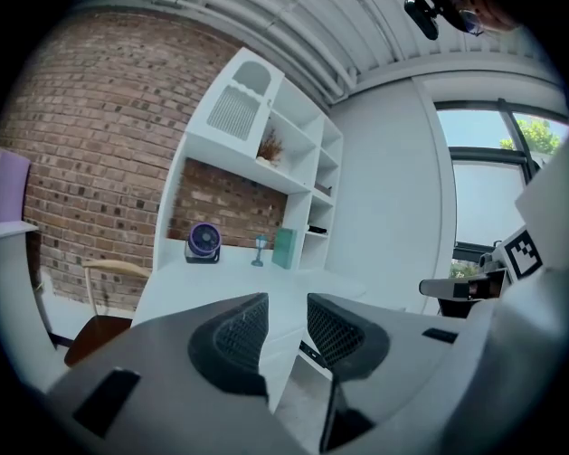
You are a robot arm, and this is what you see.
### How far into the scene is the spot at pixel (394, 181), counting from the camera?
about 802 mm

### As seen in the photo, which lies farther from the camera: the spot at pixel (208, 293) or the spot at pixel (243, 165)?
the spot at pixel (243, 165)

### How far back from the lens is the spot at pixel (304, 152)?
about 894 mm

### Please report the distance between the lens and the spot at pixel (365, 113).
about 1010 mm

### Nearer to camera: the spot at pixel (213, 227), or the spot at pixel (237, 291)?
the spot at pixel (237, 291)

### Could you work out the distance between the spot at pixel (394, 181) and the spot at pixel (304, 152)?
about 698 mm

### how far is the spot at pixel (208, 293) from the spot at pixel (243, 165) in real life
about 566 mm

